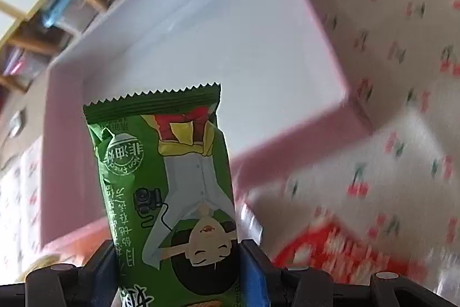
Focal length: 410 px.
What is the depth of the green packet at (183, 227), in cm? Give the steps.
Physical size ≈ 3.8 cm
Edges: (112, 240), (236, 218)
Size in the image = √((236 − 112)² + (240 − 218)²) = 126 px
Distance from the camera = focal length × physical size / size in the image = 410 × 3.8 / 126 = 12.4 cm
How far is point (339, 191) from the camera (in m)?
0.21
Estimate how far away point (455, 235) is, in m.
0.16
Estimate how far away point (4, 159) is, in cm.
131.1
